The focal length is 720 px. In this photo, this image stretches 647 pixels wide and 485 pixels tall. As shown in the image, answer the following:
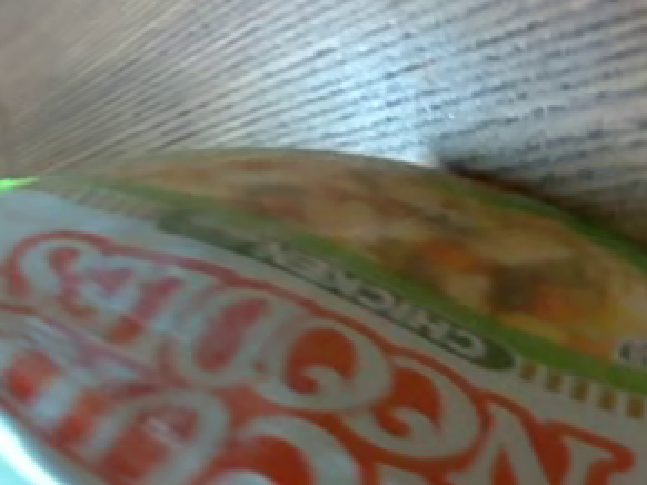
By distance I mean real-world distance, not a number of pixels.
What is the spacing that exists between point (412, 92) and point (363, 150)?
0.052 ft

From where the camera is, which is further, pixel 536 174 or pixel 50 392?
pixel 536 174

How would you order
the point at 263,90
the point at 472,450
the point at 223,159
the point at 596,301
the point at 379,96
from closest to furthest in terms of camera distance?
the point at 472,450, the point at 596,301, the point at 223,159, the point at 379,96, the point at 263,90

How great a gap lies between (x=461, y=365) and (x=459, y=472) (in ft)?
0.045

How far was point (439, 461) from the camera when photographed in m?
0.068

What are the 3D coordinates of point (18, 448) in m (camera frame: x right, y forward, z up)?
(-0.029, 0.068, -0.020)

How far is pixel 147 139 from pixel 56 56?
5.8cm

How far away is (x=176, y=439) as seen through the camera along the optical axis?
68mm

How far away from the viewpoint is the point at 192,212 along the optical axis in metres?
0.095

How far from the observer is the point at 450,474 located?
2.65 inches

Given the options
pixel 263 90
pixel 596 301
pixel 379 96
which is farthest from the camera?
pixel 263 90

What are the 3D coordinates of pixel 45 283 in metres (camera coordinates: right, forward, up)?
(-0.032, 0.084, -0.005)

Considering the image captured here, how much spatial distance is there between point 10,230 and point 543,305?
0.068 metres

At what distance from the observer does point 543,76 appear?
0.385 feet

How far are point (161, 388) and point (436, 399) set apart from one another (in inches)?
1.11

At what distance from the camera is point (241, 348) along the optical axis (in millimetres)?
76

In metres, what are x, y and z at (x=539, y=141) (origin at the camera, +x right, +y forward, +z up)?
(0.035, 0.119, 0.016)

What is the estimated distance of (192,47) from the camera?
182 millimetres

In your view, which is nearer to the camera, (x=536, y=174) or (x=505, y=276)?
(x=505, y=276)

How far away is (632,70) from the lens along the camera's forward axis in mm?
108

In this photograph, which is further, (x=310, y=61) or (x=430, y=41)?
(x=310, y=61)

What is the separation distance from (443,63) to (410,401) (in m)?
0.076

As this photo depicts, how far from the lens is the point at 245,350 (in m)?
0.076
